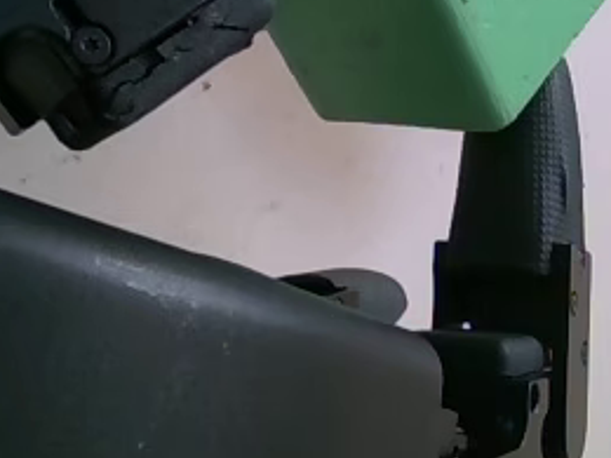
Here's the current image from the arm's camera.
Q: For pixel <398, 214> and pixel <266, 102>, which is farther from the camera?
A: pixel <398, 214>
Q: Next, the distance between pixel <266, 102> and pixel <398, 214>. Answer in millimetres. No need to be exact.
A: 87 mm
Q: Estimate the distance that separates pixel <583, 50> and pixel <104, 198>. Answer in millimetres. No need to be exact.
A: 234 mm
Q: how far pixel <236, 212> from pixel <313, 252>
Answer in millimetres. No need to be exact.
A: 43 mm
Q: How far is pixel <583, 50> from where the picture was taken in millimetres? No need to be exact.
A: 412 mm
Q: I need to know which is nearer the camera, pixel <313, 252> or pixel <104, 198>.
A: pixel <104, 198>
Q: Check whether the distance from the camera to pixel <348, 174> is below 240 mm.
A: no
